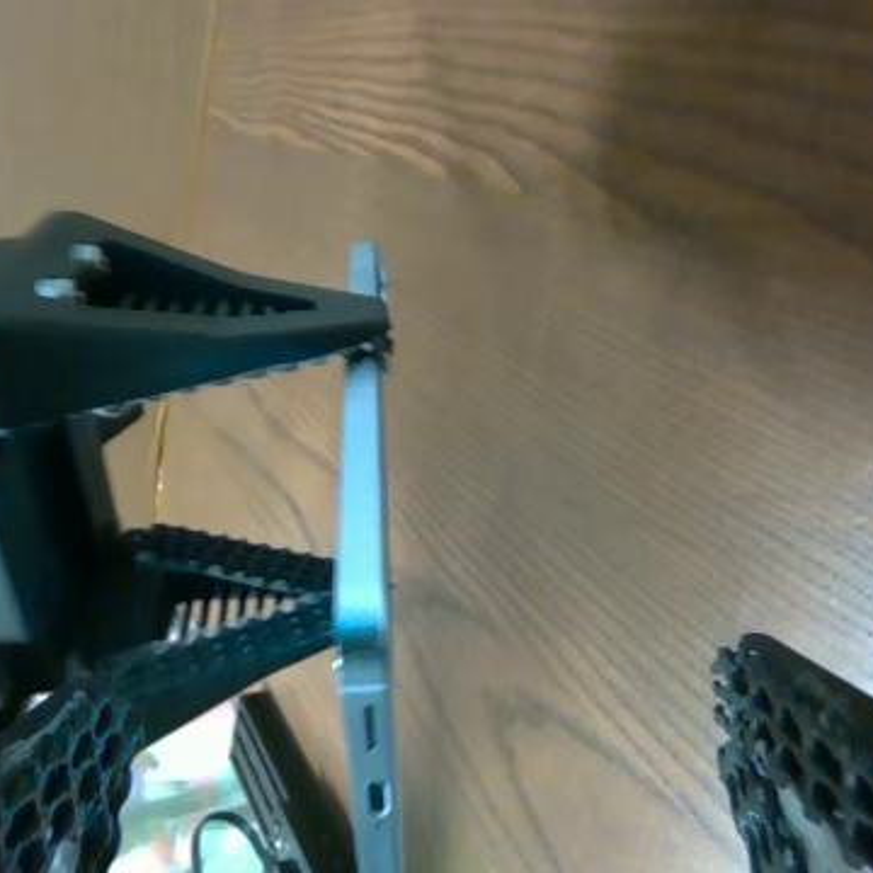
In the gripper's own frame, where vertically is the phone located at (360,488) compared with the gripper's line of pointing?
Up 11 millimetres.
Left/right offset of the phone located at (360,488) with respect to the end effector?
Left 6 millimetres.
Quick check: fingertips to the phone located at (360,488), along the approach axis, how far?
About 38 millimetres.
